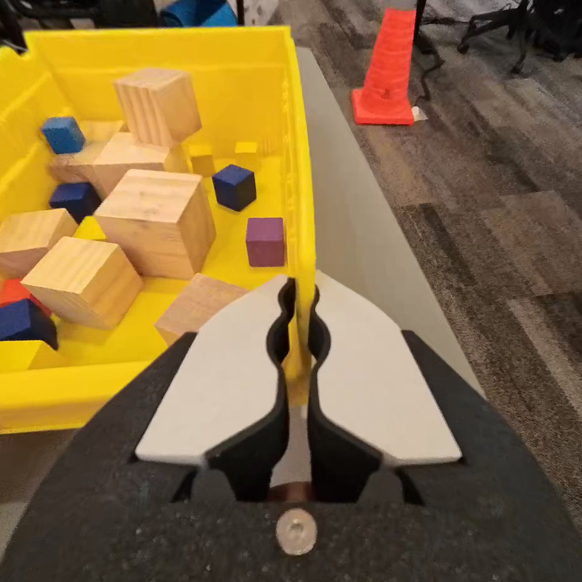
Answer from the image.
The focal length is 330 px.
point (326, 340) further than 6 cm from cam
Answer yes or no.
Yes.
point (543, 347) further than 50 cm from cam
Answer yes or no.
Yes.
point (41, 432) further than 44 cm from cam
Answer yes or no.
No.
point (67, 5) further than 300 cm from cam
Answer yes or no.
No.
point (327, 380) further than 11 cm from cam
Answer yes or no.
No.
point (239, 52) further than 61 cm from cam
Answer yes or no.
No.
